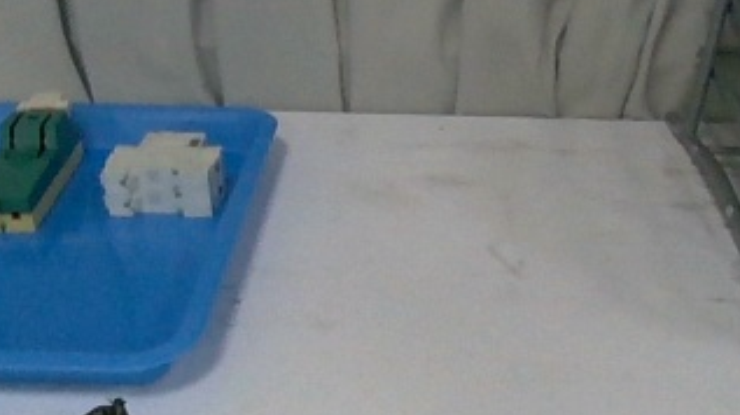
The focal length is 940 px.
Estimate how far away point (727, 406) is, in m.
0.498
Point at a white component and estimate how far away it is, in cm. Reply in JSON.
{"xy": [164, 173], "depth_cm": 63.7}
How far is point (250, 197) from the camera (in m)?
0.632
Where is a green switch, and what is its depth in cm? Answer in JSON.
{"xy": [26, 166], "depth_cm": 65.5}
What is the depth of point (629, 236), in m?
0.645
